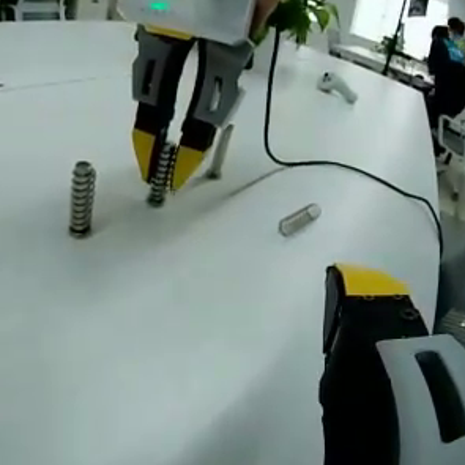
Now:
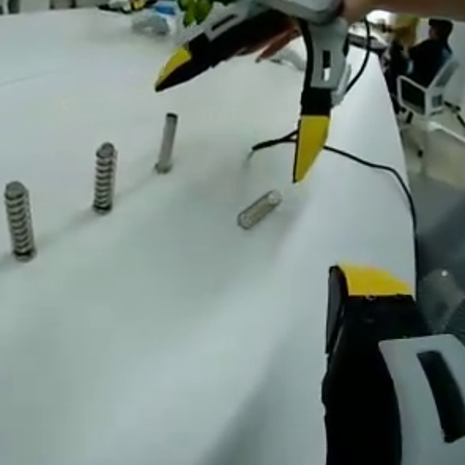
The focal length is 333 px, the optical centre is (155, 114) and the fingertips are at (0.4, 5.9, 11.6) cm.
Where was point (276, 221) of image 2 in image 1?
[312, 234]
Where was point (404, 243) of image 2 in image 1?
[429, 267]
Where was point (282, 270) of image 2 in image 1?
[315, 276]
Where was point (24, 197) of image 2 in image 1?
[91, 177]
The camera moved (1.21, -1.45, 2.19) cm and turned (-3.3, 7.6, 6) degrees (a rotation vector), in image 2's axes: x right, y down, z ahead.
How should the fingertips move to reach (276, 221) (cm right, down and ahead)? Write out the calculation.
Match in image 1: (312, 234)
Lens distortion: too large to triangulate
Depth ≈ 26.3 cm
Right of the camera ≈ 10.4 cm
Down from the camera ≈ 9.2 cm
From the fingertips = (right, down, depth) − fingertips = (10.4, 9.2, 26.3) − (0.4, 5.9, 11.6) = (10.0, 3.3, 14.7) cm
Would closing now pinch that exact spot? no
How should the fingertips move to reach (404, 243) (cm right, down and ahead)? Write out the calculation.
Match in image 1: (429, 267)
Lens distortion: too large to triangulate
Depth ≈ 23.4 cm
Right of the camera ≈ 23.6 cm
Down from the camera ≈ 12.3 cm
From the fingertips = (right, down, depth) − fingertips = (23.6, 12.3, 23.4) − (0.4, 5.9, 11.6) = (23.2, 6.4, 11.8) cm
Would closing now pinch that exact spot? no
